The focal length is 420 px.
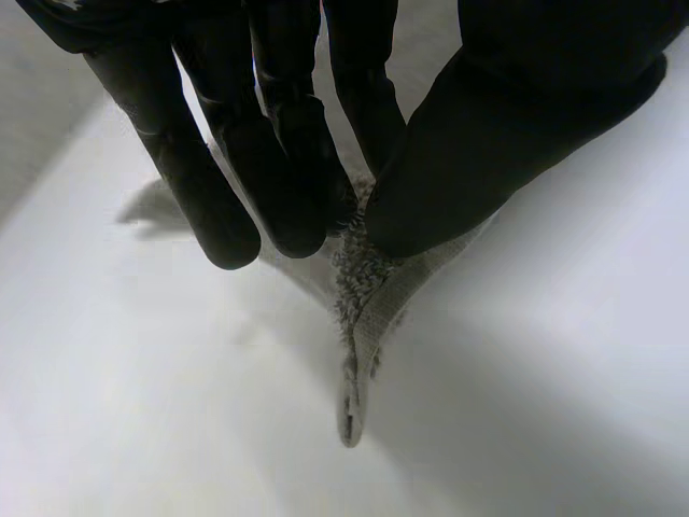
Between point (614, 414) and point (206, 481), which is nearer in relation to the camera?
point (614, 414)

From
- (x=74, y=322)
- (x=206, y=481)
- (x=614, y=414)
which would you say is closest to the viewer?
(x=614, y=414)

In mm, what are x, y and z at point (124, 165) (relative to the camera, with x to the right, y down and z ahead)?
(-284, -124, 539)

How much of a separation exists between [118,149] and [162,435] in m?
0.40

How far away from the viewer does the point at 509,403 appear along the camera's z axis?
0.27 meters

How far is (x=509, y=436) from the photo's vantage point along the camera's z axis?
0.26 metres

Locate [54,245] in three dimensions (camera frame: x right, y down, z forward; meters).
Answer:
(-0.368, -0.022, 0.529)

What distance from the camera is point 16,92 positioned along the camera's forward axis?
59.0cm

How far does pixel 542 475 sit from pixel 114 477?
1.098ft

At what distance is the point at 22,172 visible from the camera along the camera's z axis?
24.67 inches

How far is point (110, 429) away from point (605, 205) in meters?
0.44

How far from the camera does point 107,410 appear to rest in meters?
0.39

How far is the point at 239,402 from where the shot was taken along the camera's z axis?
0.34m

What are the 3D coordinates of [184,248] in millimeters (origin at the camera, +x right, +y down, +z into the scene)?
(-161, -14, 422)

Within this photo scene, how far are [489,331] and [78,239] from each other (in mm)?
479

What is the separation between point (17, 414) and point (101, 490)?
0.485 feet

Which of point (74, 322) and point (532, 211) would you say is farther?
point (74, 322)

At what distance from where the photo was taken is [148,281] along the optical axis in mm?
420

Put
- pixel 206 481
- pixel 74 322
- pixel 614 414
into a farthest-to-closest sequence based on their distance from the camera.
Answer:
1. pixel 74 322
2. pixel 206 481
3. pixel 614 414

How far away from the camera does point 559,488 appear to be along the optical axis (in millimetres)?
244

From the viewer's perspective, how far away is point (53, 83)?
61.2 cm

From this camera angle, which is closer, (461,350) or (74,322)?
(461,350)

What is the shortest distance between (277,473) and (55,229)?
453mm
